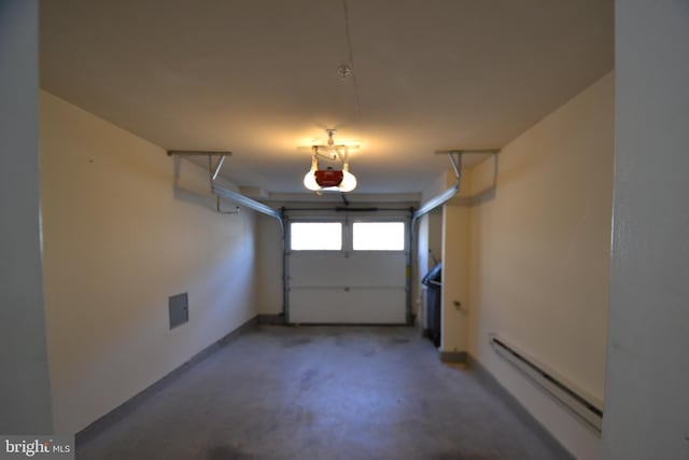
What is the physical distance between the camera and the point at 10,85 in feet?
1.50

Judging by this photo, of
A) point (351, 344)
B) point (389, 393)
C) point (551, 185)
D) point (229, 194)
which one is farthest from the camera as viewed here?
point (351, 344)

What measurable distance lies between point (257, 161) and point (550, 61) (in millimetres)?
2615

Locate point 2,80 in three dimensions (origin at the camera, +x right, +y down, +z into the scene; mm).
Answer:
(-544, -238, 454)

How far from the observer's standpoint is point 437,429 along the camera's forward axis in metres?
2.17

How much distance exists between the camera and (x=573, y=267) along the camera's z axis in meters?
1.72

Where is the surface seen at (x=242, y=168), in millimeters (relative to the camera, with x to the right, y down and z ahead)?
(-1241, -749, 3480)

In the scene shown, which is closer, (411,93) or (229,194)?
(411,93)

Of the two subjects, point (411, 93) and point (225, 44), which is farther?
point (411, 93)

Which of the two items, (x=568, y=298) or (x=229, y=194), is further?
(x=229, y=194)

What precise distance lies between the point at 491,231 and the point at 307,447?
245 cm

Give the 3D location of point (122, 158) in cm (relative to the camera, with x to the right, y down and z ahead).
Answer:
(-177, -57, 227)

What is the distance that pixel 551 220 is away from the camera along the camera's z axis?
6.31 ft

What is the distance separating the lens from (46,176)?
1.70 metres

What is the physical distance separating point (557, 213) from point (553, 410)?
1.31 m

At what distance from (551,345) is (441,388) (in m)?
1.29

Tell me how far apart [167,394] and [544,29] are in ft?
12.0

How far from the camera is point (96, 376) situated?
2.01m

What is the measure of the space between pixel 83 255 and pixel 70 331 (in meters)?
0.48

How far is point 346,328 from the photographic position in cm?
507

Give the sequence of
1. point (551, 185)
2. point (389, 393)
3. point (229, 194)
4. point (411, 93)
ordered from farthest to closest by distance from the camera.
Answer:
point (229, 194) > point (389, 393) > point (551, 185) > point (411, 93)

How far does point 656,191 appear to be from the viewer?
16.1 inches

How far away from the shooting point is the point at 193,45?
4.00 feet
